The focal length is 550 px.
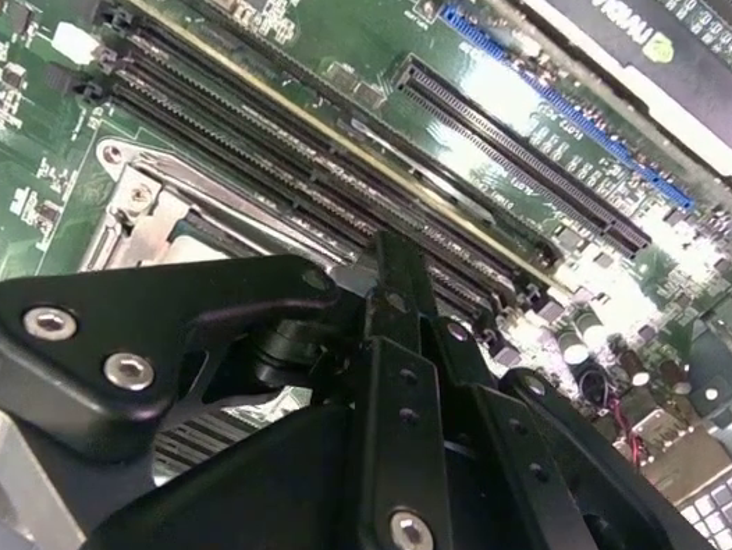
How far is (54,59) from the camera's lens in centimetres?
15.4

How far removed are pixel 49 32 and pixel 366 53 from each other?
0.288ft

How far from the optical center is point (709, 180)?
0.309ft

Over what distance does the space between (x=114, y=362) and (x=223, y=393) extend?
3.5cm

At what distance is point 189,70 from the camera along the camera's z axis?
15.3cm

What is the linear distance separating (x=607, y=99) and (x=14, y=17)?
0.496 ft

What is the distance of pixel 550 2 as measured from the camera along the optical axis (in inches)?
3.28

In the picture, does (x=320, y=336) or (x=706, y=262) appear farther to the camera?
(x=706, y=262)

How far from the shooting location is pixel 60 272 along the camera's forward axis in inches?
7.34

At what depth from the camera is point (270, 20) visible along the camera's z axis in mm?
149

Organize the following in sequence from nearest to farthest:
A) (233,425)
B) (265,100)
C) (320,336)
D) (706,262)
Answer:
(320,336) → (265,100) → (706,262) → (233,425)

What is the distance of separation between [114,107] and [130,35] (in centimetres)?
2.4

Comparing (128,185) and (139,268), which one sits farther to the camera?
(128,185)

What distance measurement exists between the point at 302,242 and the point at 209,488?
0.12 meters

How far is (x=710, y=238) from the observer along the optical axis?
0.585 ft

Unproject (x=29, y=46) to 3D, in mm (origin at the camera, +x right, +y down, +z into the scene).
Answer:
(-94, -64, 152)

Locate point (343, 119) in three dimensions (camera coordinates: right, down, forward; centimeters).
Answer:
(-0.7, -4.4, 15.9)

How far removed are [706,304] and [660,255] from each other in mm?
28

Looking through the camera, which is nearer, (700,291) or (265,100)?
(265,100)

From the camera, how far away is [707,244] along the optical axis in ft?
0.59

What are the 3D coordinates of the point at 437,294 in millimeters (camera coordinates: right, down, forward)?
(24, 7, 184)

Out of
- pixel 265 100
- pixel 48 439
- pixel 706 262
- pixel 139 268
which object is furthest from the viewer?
pixel 706 262

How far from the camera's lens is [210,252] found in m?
0.17
